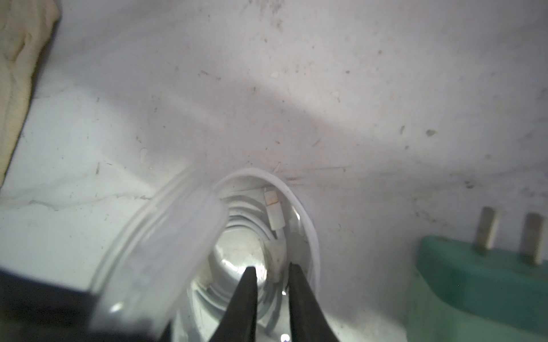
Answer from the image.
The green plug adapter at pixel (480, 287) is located 7 cm from the end effector's fingertips.
